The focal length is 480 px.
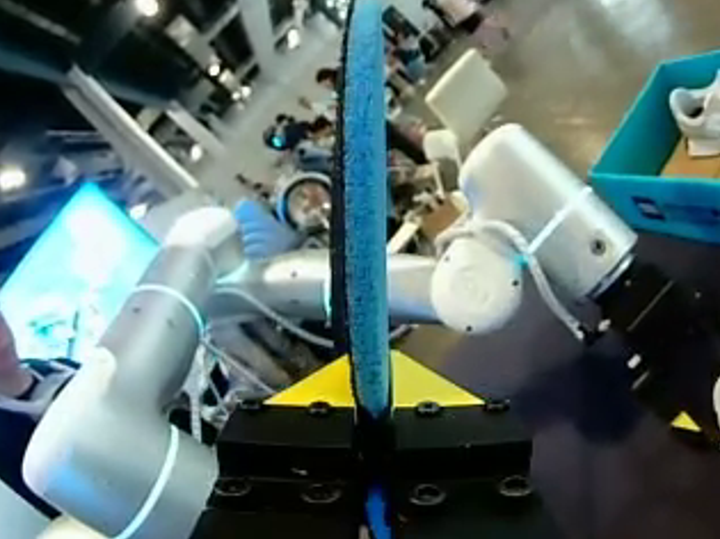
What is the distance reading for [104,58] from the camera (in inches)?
237.97

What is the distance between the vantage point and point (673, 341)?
15.00 inches

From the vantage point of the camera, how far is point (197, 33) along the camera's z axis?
692.9 centimetres

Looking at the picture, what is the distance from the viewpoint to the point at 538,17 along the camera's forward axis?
522.4cm

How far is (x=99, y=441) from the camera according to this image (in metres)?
0.304

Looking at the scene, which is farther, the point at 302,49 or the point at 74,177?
the point at 302,49

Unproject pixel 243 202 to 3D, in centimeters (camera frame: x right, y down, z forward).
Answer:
(-80.8, -45.0, 324.3)

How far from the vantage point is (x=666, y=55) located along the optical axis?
7.900 ft

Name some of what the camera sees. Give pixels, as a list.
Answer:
- insole (366, 190)

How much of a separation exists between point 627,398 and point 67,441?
0.641m

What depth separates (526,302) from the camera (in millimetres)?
918

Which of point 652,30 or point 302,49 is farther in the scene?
point 302,49

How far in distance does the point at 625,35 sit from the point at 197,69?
656.6 centimetres

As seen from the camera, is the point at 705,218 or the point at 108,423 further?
the point at 705,218

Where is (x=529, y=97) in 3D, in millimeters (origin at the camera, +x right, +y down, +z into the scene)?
(1534, -1517, 3943)

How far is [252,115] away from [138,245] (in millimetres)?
5796

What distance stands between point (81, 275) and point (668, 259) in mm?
1946

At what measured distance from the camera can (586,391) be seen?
0.652 m
